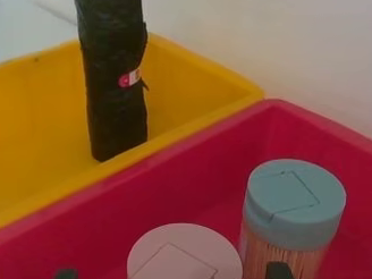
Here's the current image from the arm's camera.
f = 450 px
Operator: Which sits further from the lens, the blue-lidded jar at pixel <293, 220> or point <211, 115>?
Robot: Point <211, 115>.
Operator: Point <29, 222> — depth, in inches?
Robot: 8.8in.
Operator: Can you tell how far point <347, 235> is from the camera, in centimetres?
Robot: 32.0cm.
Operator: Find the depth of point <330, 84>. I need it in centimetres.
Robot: 38.2cm.
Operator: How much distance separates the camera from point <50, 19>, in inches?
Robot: 25.3in.
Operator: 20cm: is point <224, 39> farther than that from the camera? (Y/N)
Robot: Y.
